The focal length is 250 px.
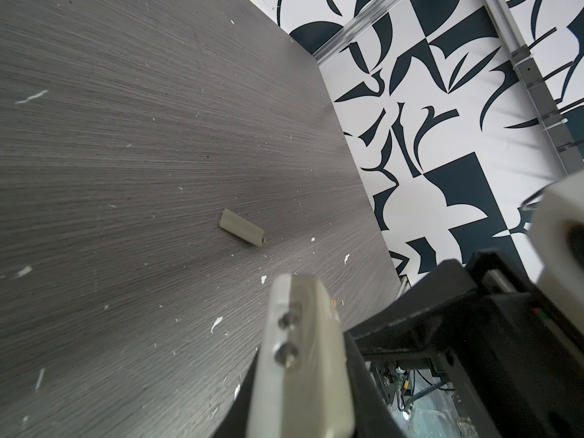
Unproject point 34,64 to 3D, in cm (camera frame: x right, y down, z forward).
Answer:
(-19.1, -10.7, 18.9)

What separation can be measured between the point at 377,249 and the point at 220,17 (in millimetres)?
574

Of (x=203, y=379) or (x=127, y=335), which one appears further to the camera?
(x=203, y=379)

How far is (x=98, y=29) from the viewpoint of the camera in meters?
0.235

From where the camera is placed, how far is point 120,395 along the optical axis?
0.171 m

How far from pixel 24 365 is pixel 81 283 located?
44mm

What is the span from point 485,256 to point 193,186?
0.831ft

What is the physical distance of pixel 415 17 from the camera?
651mm

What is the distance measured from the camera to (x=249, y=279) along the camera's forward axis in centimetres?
28.3

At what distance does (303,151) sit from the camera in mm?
492

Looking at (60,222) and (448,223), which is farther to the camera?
(448,223)

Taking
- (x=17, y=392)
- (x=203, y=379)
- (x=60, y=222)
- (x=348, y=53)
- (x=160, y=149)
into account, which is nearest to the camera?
(x=17, y=392)

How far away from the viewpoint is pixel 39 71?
0.190 metres

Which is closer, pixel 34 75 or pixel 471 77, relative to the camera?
pixel 34 75

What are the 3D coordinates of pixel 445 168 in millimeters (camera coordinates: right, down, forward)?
(431, -134, 657)

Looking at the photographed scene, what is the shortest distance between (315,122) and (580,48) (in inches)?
23.52

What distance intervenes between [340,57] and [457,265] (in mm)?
841

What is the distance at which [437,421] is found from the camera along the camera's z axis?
22.08 inches

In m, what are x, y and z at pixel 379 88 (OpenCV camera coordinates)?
(0.271, -0.376, 0.727)

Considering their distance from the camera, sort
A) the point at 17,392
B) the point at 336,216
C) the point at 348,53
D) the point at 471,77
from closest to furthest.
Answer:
the point at 17,392 → the point at 336,216 → the point at 471,77 → the point at 348,53

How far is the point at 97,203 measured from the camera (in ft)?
0.633

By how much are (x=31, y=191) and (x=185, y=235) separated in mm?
103

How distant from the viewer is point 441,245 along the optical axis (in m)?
0.690
